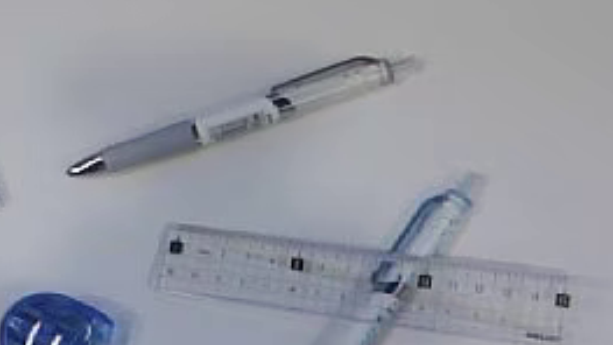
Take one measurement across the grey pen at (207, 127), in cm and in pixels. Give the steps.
Actual span ≈ 14.7 cm
Edge pixels: (71, 174), (408, 58)
Apparent span = √((408 − 71)² + (174 − 58)²) = 356 px
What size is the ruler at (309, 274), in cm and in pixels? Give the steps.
Actual span ≈ 16.2 cm
Edge pixels: (157, 254), (575, 311)
Apparent span = √((575 − 157)² + (311 − 254)²) = 422 px
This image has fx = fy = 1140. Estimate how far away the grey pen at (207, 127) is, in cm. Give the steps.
Depth = focal length × actual span / apparent span = 1140 × 14.7 / 356 = 47.1 cm
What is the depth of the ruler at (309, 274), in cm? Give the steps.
Depth = focal length × actual span / apparent span = 1140 × 16.2 / 422 = 43.8 cm
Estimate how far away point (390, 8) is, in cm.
47.9
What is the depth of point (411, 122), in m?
0.463
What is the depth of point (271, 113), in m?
0.462
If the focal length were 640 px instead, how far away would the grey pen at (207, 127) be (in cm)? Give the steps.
Depth = focal length × actual span / apparent span = 640 × 14.7 / 356 = 26.4 cm
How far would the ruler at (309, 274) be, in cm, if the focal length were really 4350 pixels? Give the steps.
Depth = focal length × actual span / apparent span = 4350 × 16.2 / 422 = 167.0 cm
